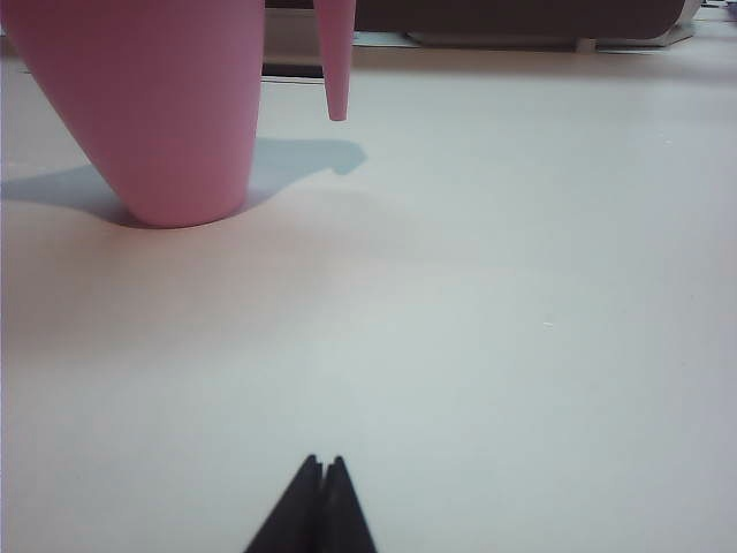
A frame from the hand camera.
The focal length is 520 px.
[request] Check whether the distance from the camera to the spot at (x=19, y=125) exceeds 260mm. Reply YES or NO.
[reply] YES
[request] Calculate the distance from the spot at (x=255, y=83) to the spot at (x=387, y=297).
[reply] 162mm
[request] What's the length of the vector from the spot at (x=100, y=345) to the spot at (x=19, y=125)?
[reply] 366mm
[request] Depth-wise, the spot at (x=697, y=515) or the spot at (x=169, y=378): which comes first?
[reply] The spot at (x=697, y=515)
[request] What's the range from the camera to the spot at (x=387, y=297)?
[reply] 315mm
